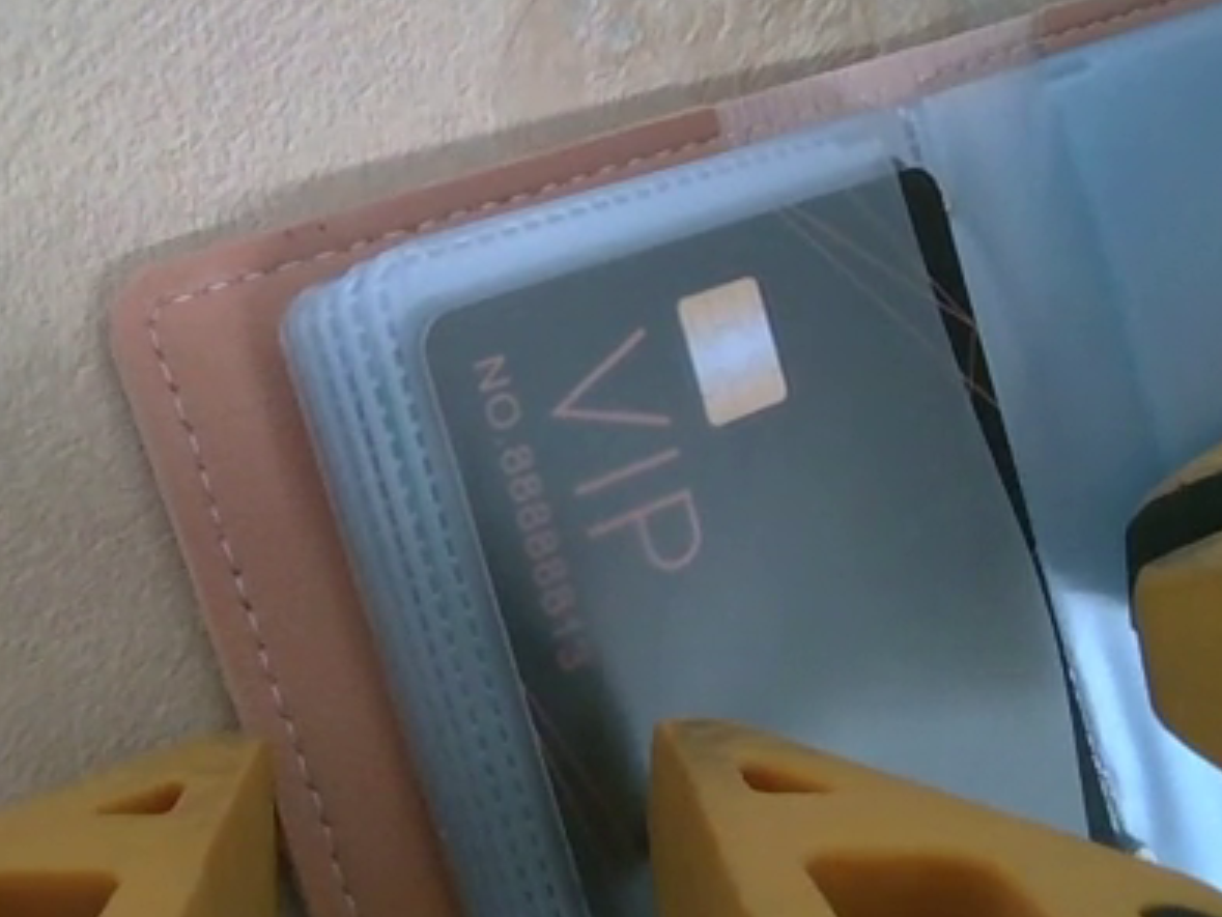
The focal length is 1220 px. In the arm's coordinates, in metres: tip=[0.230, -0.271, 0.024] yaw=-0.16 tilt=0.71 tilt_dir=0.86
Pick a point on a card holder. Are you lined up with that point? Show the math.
Card holder: pixel (222, 533)
Where the gripper would land, going straight down: (451, 779)
Gap right in the picture: about -0.017 m
Gap up in the picture: about 0.019 m
Picture right, in the arm's axes = (cos(yaw), sin(yaw)) = (cos(-0.16), sin(-0.16)) = (0.987, -0.159)
Picture up, in the arm's axes = (-sin(yaw), cos(yaw)) = (0.159, 0.987)
Move = gap right * picture right + gap up * picture up = -0.017 * (0.987, -0.159) + 0.019 * (0.159, 0.987) = (-0.014, 0.021) m
Goal = tip + move = (0.230, -0.271) + (-0.014, 0.021) = (0.216, -0.250) m
Length of the move = sqrt((-0.014)^2 + 0.021^2) = 0.025 m
Lined up (within 0.02 m)? 0.025 >= 0.02, so no
